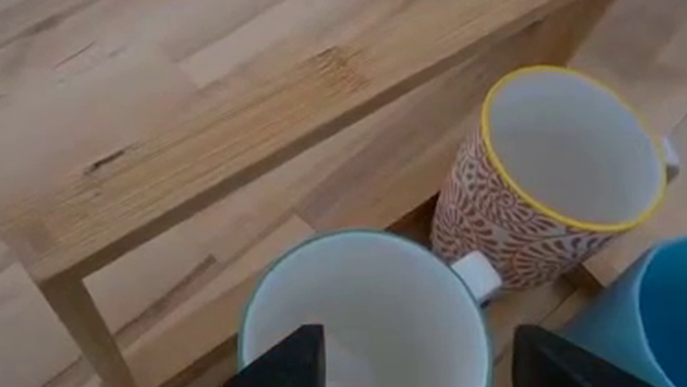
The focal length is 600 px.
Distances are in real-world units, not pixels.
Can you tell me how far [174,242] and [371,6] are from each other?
22.5 cm

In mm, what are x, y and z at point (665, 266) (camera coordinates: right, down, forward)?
(146, 33, 260)

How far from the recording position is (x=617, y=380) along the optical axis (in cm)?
7.8

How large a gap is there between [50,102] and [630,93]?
39.2cm

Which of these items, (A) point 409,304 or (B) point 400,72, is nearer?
(B) point 400,72

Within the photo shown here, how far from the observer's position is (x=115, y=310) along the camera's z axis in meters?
0.289

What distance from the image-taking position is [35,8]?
0.372 meters

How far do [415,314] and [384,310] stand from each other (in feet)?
0.038

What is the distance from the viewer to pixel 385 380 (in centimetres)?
20.9

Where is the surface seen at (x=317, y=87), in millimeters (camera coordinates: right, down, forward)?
(-7, -30, 174)

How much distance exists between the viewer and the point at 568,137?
0.883 ft

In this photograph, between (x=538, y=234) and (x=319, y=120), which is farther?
(x=538, y=234)

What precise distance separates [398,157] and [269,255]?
105mm

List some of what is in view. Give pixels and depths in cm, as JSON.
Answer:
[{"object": "blue-patterned mug", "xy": [361, 351], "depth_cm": 21.4}]

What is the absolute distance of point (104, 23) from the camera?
0.377 metres

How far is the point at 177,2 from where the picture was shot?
39.7 cm

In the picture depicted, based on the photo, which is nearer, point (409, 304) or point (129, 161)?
point (129, 161)

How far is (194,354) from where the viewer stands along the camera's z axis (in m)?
0.284
